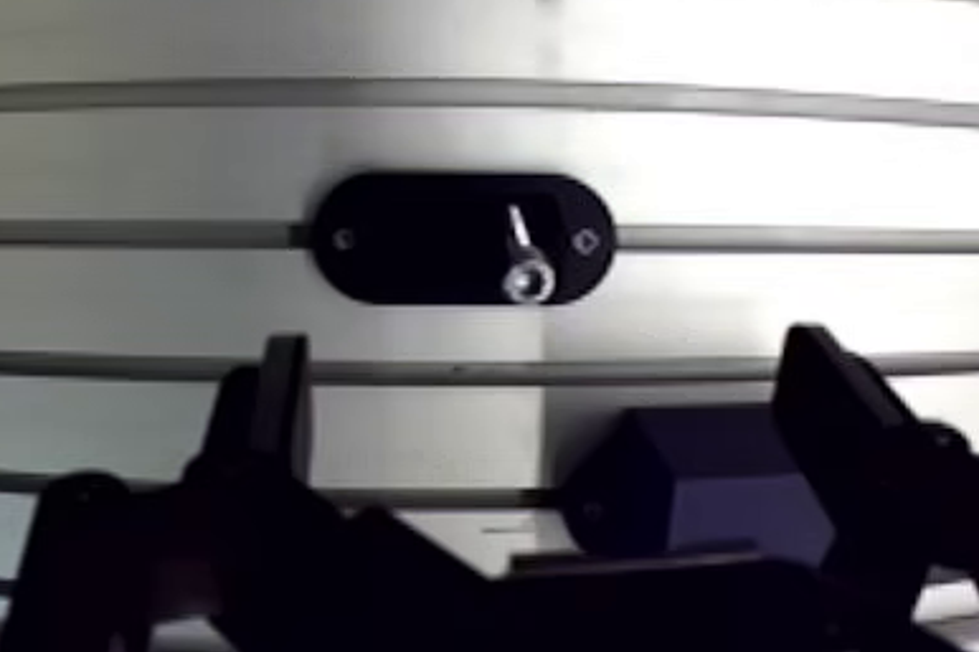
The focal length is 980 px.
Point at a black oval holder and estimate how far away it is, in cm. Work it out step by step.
Position in the image: (412, 237)
Opposite edges: (300, 239), (617, 239)
Size in the image = 617 - 300 = 317 px
True size ~ 10.9 cm
Distance from the camera = focal length * true size / size in the image = 980 * 10.9 / 317 = 33.7 cm
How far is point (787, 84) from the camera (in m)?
0.329
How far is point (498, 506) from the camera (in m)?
0.362
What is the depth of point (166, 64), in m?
0.333
